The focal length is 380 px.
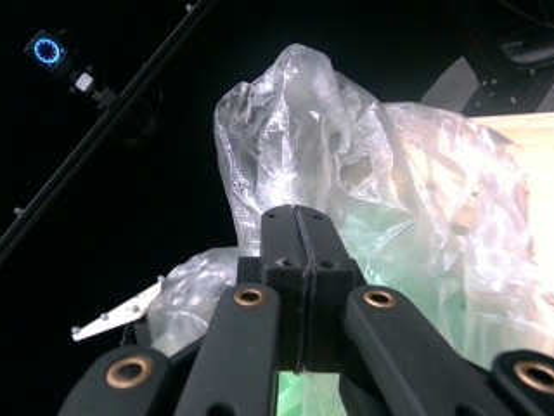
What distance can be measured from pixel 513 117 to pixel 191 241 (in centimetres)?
85.6

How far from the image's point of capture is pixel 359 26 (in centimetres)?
119.0

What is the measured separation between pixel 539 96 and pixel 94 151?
4.804 feet

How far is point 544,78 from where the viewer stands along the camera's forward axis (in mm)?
1397

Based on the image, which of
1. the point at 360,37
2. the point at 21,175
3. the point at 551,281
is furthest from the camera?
the point at 360,37

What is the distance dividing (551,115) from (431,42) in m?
1.075

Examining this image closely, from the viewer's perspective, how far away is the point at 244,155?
17.1 centimetres

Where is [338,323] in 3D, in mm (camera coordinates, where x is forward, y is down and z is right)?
(81, 25, 13)

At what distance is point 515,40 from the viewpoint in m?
1.409

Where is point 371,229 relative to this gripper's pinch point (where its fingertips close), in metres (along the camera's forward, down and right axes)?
(0.045, 0.002, 0.037)

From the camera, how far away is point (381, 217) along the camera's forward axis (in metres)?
0.160

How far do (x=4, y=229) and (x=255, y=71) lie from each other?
30.33 inches

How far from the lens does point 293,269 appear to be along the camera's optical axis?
81 mm

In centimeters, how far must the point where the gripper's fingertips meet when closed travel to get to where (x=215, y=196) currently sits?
101.8

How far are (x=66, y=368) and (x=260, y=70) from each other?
0.999 metres

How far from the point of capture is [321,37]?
3.745 ft

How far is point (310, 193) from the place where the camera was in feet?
0.512

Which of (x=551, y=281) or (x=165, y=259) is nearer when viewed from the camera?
(x=551, y=281)

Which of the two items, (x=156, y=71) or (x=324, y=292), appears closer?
(x=324, y=292)

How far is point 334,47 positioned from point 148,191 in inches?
28.18

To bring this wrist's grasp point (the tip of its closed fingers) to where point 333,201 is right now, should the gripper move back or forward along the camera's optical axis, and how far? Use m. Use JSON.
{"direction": "forward", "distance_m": 0.045}

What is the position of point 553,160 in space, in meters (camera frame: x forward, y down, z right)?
(0.394, -0.048, 0.277)

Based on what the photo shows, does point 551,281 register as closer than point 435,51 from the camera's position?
Yes

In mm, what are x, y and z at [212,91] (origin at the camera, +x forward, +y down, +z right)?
(1037, -325, -182)

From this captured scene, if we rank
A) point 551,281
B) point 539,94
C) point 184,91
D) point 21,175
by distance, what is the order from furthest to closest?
point 539,94
point 184,91
point 21,175
point 551,281

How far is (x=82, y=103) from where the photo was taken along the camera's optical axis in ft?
2.922

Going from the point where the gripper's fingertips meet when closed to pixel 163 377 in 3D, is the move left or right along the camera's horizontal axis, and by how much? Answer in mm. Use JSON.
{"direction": "left", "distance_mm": 18}
